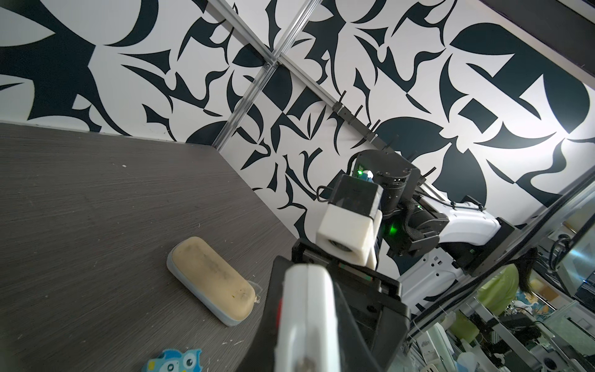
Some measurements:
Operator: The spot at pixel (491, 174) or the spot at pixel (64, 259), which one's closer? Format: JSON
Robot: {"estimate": "spot at pixel (64, 259)"}
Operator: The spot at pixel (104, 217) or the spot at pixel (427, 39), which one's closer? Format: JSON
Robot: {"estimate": "spot at pixel (104, 217)"}
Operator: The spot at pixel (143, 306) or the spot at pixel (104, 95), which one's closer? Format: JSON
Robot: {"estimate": "spot at pixel (143, 306)"}
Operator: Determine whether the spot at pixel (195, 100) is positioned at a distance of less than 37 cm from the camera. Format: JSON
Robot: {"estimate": false}
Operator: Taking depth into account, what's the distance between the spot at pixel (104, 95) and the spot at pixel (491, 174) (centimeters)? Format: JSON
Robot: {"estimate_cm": 109.0}
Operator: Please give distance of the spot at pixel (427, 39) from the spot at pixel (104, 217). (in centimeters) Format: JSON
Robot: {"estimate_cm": 96.5}
